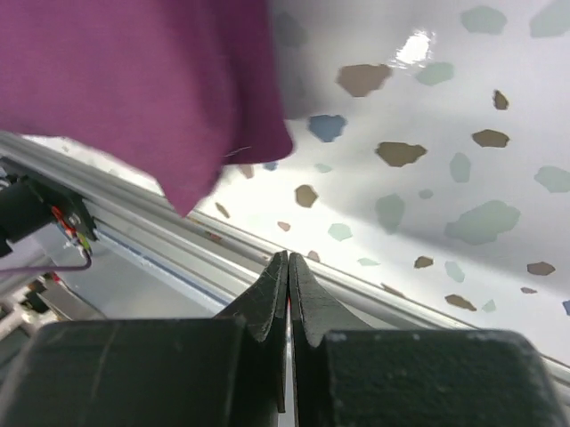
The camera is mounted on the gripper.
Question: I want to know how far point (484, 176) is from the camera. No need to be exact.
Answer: 12 centimetres

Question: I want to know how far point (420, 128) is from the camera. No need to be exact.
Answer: 12 centimetres

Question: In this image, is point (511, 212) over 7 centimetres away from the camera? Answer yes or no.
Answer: yes

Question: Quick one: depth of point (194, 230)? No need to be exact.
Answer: 28 centimetres

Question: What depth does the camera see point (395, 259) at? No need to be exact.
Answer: 17 centimetres

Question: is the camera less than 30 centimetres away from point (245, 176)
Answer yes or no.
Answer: yes

